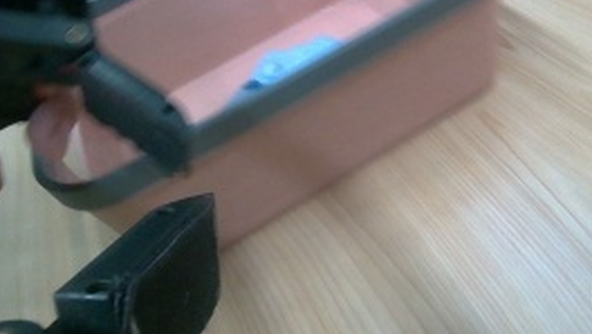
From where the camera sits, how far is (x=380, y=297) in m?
0.236

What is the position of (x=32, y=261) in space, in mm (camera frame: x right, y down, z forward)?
(-170, 62, 338)

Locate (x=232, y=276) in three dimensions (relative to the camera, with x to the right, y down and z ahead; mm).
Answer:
(-35, 62, 276)

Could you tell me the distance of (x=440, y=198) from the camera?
0.860 feet

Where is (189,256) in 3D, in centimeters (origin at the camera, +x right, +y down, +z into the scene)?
(-1.7, 1.5, 8.3)

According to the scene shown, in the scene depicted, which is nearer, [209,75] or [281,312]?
[281,312]

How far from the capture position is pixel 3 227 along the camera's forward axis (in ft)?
1.216

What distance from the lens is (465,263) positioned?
232 mm

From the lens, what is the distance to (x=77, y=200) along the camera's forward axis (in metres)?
0.228

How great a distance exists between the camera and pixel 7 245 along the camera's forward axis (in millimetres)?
356

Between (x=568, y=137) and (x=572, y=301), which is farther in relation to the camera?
(x=568, y=137)

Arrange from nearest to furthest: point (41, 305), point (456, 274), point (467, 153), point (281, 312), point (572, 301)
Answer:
point (572, 301) < point (456, 274) < point (281, 312) < point (467, 153) < point (41, 305)

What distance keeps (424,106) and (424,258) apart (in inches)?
3.65

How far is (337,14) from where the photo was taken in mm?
411

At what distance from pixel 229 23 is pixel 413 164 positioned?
0.656 feet

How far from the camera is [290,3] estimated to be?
0.409 m

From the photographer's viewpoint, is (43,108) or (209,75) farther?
(209,75)

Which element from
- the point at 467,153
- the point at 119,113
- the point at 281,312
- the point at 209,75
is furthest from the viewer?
the point at 209,75

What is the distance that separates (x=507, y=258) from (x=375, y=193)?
0.084 metres

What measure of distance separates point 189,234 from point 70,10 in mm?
108

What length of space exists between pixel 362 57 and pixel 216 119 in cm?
7.4

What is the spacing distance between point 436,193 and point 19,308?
260 mm

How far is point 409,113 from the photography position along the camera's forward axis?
11.04 inches
